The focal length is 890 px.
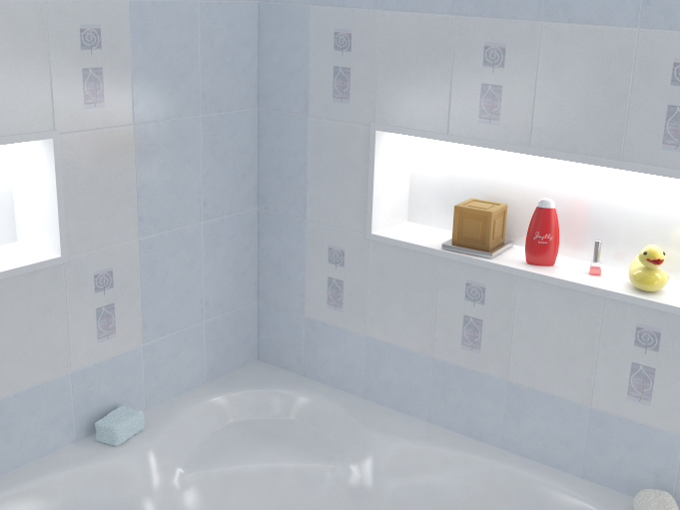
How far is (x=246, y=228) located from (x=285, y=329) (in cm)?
37

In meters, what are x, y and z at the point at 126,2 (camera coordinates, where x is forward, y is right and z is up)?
(2.40, -0.57, 0.67)

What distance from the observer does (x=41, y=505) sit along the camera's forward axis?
2.37 m

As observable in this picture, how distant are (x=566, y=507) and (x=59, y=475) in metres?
1.37

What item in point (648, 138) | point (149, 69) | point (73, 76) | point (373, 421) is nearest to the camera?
point (648, 138)

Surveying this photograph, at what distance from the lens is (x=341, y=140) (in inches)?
106

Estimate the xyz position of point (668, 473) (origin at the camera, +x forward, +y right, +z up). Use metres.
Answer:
(2.27, 0.86, -0.57)

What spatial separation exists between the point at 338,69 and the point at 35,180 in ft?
2.99

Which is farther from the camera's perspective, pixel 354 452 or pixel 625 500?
pixel 354 452

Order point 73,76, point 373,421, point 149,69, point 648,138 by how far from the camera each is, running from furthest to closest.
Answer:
point 373,421
point 149,69
point 73,76
point 648,138

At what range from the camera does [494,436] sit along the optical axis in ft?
8.49

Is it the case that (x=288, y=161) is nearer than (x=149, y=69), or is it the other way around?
(x=149, y=69)

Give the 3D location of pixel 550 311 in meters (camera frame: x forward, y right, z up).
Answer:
(2.38, 0.57, -0.15)

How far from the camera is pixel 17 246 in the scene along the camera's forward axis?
8.11 ft

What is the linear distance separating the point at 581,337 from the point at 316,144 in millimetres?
1010

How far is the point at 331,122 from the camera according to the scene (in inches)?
107

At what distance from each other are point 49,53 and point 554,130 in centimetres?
129

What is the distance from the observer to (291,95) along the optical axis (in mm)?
2783

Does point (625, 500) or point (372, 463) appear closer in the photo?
point (625, 500)

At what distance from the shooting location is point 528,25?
2242 mm

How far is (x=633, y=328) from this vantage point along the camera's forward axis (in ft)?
7.36

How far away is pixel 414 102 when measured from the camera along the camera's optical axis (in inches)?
98.7

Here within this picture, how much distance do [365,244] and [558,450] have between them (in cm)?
84
